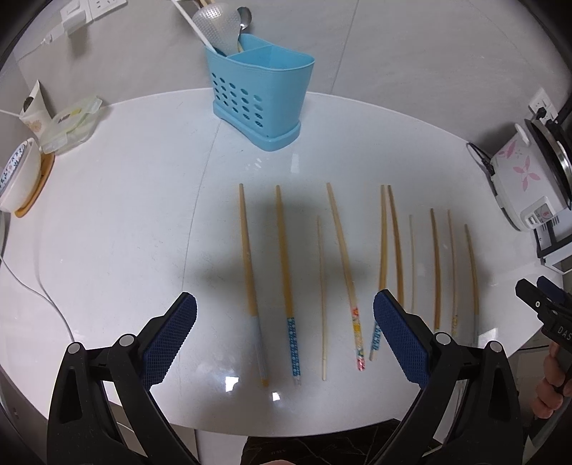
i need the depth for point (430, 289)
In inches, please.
9.9 in.
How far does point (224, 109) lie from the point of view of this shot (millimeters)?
302 mm.
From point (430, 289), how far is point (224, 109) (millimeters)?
412 mm.
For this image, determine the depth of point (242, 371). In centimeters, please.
20.0 cm.
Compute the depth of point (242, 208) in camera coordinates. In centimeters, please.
26.8 cm.
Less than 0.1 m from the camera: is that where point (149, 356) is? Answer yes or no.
Yes.
